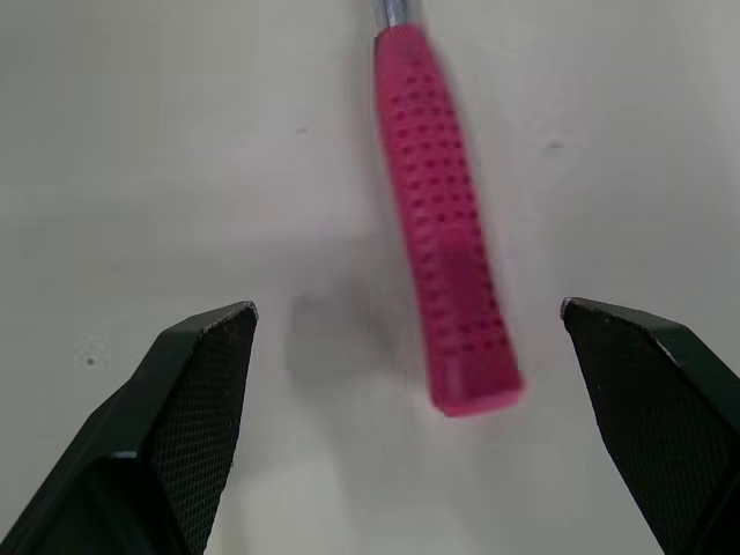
Question: Is point (641, 396) located more distant from the camera compared to point (293, 169)? Return a boolean.
Answer: false

Question: What's the depth of point (322, 320) in this frame? A rough figure will do. Tell me briefly.
Answer: 11 cm, roughly.

Question: What distance separates point (290, 348) from the camera? A rough figure will do. Tell me briefly.
Answer: 11 cm from the camera.

Question: Estimate depth: point (468, 436). A rough figure will do. Tell me briefly.
Answer: Its depth is about 11 cm.

Question: Estimate the camera's range to point (471, 295). A rough figure will do. Tell me briefly.
Answer: Depth: 11 cm.

Question: What's the spatial distance between point (468, 436) and point (293, 169)? A rough figure will do. Tell me briefly.
Answer: It comes to 8 cm.

Question: Report the depth value at point (481, 244). A rough figure will do. Tell me briefly.
Answer: I'd estimate 11 cm.

Question: Give me the direct distance from point (641, 396) to point (471, 295). A rough figure will do. Tell me briefly.
Answer: About 4 cm, straight-line.

